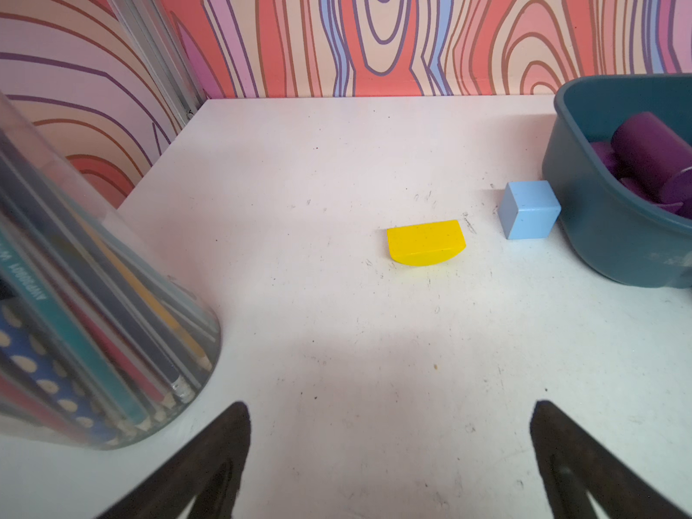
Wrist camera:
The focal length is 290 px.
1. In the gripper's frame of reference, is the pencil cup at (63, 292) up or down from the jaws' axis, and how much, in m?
It's 0.031 m up.
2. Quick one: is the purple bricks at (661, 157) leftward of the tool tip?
No.
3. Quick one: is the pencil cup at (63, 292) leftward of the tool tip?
Yes.
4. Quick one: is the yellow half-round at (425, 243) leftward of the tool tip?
No.
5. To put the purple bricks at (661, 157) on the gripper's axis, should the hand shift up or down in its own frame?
Move up.
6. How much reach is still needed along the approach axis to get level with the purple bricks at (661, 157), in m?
About 0.131 m along the axis.
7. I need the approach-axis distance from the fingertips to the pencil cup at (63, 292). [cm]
Roughly 2.3 cm.
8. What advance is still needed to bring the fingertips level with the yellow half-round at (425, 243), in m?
0.122 m or so.
